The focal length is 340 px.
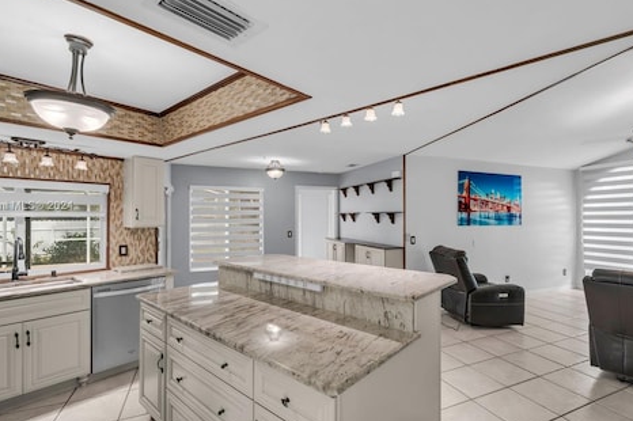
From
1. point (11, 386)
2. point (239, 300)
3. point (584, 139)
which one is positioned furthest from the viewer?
point (584, 139)

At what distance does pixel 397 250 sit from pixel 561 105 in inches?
115

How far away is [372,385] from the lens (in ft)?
4.75

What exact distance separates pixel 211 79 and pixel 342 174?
4704 mm

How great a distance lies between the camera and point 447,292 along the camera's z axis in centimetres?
489

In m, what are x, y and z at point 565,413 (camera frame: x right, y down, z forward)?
(1.96, 1.59, 2.56)

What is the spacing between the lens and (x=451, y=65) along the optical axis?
2.02m

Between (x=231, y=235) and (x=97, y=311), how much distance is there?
2.73 m

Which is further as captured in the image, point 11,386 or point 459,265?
point 459,265

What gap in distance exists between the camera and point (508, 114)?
401cm

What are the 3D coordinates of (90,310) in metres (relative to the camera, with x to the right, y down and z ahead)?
(-2.15, 0.95, 3.37)

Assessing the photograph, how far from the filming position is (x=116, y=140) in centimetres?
332

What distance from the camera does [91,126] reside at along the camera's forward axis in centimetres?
202

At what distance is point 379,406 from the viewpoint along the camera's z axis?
1488 mm

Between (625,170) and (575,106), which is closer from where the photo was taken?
(575,106)

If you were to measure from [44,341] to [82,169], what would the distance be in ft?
6.07

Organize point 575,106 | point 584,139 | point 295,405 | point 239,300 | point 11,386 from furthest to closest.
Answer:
1. point 584,139
2. point 575,106
3. point 11,386
4. point 239,300
5. point 295,405

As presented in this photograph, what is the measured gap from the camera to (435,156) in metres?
5.67

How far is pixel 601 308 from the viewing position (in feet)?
10.1

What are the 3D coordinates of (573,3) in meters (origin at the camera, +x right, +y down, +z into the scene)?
(1.16, -0.93, 1.45)

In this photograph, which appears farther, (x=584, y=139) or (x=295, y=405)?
(x=584, y=139)

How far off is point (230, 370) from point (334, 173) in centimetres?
565

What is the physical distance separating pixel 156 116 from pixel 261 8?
2.66m
